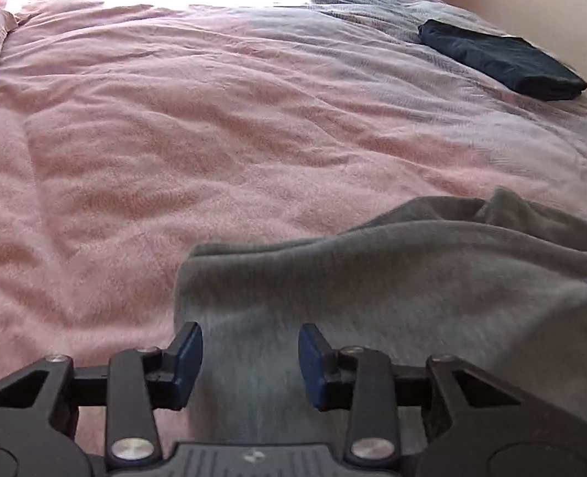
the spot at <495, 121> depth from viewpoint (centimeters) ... 46.4
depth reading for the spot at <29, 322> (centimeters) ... 20.0
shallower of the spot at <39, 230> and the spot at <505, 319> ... spot at <505, 319>
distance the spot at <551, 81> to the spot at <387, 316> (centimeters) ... 68.3
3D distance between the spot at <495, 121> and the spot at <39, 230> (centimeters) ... 50.9
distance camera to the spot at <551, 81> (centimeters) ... 60.5
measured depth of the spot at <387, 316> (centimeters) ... 18.6
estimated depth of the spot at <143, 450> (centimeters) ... 5.9
